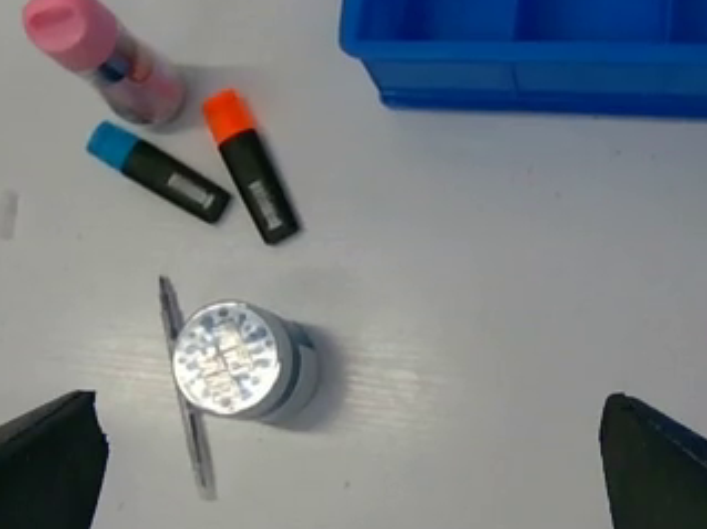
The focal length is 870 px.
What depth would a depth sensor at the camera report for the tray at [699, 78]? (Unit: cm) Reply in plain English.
It's roughly 45.1 centimeters from the lens.
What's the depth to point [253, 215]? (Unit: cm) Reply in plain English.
Roughly 55.0 centimeters.
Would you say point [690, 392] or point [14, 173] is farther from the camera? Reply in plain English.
Point [14, 173], by depth.
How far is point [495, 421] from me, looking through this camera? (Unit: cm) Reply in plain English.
Looks like 49.6 centimeters.
